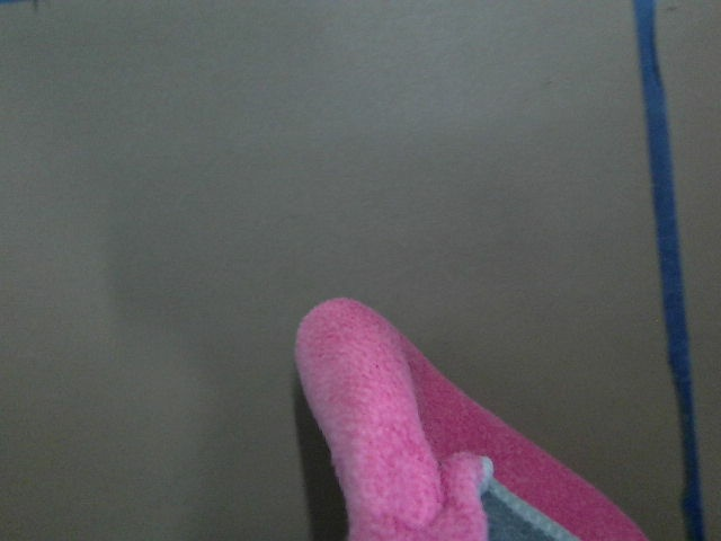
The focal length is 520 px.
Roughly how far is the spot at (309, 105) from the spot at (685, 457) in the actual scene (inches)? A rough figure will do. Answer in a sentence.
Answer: The distance of the spot at (309, 105) from the spot at (685, 457) is about 9 inches.
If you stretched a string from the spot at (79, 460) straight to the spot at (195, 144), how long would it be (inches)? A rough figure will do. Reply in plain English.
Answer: Straight-line distance, the spot at (79, 460) to the spot at (195, 144): 6 inches.
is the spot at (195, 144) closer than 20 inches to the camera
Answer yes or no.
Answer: yes
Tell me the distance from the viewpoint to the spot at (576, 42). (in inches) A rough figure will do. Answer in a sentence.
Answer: In camera coordinates, the spot at (576, 42) has a depth of 9 inches.
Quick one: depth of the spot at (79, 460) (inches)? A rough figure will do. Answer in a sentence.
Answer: The camera sees the spot at (79, 460) at a depth of 9 inches.
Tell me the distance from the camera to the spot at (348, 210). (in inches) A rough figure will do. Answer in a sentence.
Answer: Relative to the camera, the spot at (348, 210) sits at a depth of 9 inches.
